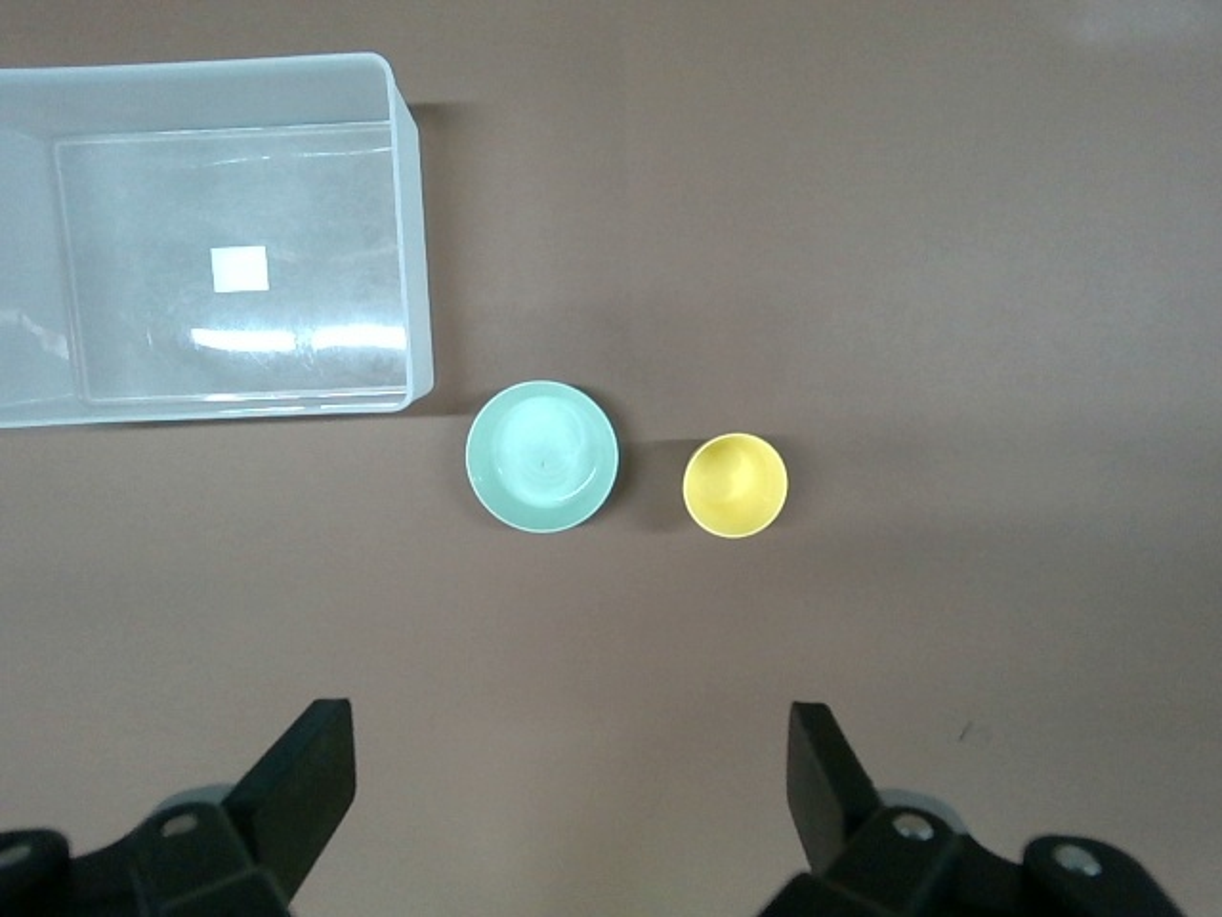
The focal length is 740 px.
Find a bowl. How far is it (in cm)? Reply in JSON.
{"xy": [545, 457], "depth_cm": 62.5}
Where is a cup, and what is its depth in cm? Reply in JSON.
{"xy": [736, 486], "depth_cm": 60.7}
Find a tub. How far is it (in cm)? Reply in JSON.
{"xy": [308, 230], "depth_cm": 60.4}
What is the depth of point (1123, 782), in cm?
65.5
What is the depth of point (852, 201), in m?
0.599
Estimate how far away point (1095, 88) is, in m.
0.588
